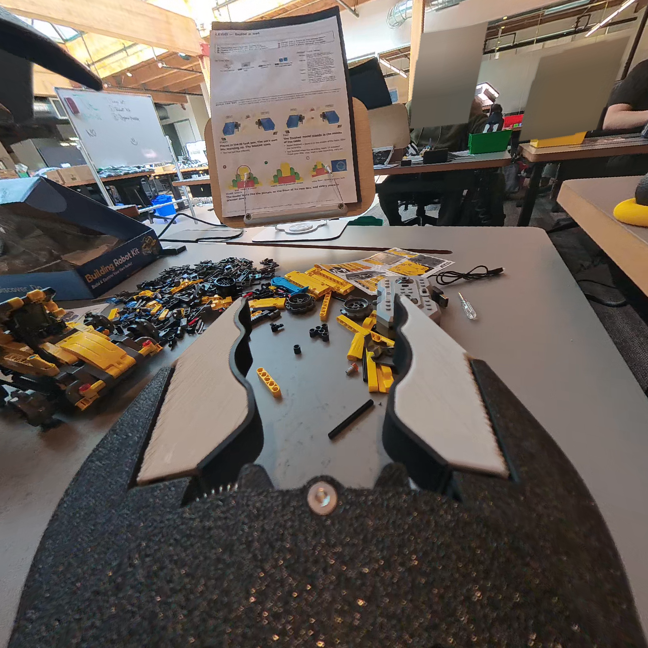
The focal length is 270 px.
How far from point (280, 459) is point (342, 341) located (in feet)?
0.464

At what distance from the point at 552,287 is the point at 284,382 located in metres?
0.357

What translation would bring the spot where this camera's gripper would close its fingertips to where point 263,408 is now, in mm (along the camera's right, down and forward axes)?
(-51, 87, 81)

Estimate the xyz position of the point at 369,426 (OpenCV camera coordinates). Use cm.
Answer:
(3.5, 7.9, 20.9)

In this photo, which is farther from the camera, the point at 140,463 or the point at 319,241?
the point at 319,241

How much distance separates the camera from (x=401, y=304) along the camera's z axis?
125mm

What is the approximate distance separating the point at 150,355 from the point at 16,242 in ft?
1.506

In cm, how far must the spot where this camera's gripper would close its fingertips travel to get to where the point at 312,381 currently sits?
12.3

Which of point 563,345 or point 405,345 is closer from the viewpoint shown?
point 405,345

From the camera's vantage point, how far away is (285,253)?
1.880ft

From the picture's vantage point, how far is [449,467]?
61mm

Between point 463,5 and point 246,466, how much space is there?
741.0 cm

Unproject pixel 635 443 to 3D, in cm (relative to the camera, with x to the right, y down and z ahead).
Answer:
(20.2, 7.8, 17.6)

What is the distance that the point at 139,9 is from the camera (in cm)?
490.8

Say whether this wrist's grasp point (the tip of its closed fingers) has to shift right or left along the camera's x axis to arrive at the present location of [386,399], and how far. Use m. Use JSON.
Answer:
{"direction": "right", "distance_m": 0.053}

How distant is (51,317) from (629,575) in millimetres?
466

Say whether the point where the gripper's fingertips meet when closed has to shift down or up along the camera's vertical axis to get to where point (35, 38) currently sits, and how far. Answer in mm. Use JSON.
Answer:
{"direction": "up", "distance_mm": 142}

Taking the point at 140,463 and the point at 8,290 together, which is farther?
the point at 8,290

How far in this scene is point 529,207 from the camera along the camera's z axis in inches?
63.77

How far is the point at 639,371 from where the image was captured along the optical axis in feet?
3.398

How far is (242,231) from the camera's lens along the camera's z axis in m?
0.769

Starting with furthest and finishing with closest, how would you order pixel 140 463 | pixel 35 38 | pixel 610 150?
pixel 610 150 → pixel 35 38 → pixel 140 463

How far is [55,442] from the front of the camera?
0.748 feet

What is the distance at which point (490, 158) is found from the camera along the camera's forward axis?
138.5 centimetres

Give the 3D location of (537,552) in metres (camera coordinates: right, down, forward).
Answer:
(0.038, 0.040, 0.048)

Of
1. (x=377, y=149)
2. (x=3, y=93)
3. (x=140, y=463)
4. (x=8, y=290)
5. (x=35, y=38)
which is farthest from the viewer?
(x=377, y=149)

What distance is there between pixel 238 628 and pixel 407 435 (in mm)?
47
